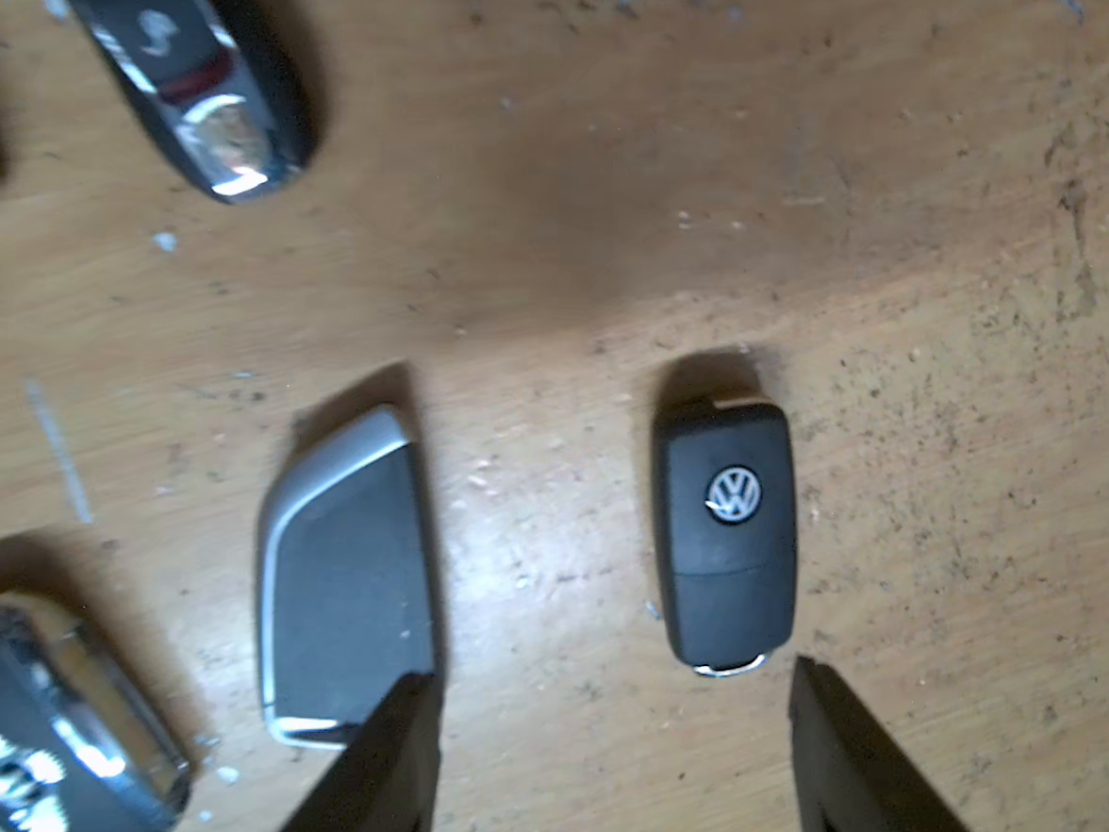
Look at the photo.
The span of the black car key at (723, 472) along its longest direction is 2.5 in.
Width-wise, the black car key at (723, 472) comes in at 1.3 in.
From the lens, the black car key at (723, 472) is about 5.6 in away.
